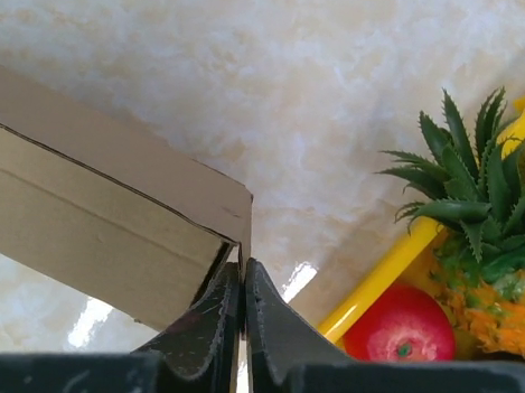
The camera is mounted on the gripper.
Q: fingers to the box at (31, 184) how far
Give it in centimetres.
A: approx. 8.3 centimetres
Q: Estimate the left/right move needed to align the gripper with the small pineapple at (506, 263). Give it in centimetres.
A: right 15.6 centimetres
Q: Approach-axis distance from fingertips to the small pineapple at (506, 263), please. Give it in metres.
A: approx. 0.064 metres
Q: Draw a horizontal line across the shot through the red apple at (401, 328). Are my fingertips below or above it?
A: above
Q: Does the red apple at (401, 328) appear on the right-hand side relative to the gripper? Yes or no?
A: yes
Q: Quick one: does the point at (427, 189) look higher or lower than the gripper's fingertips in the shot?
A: higher
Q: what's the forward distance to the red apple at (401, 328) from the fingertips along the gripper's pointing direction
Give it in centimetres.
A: approx. 4.6 centimetres
